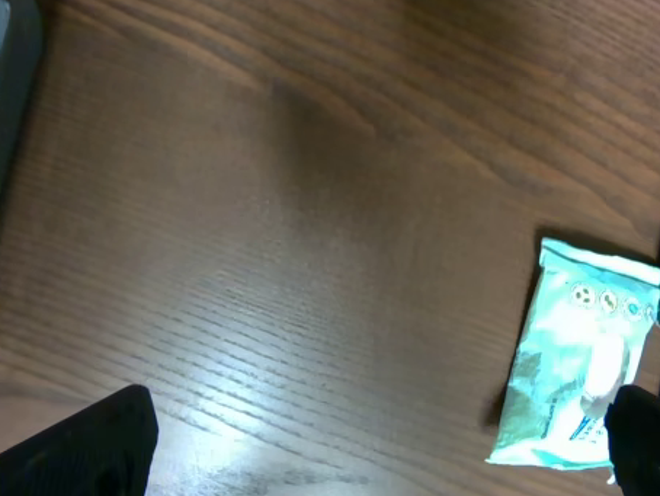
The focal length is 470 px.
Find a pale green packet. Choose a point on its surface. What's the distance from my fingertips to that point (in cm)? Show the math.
Where the fingertips would meet: at (372, 414), depth ≈ 9.5 cm
Pale green packet: at (595, 303), depth ≈ 24.5 cm
Forward = object depth - fingertip depth = 24.5 - 9.5 = 15.0 cm
Right of the fingertips ≈ 11.4 cm
Down from the fingertips ≈ -0.4 cm
Distance = √(forward² + right² + down²) = √(15.0² + 11.4² + (-0.4)²) = 18.8 cm
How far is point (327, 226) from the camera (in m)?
0.254
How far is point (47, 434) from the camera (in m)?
0.073
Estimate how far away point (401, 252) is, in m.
0.260
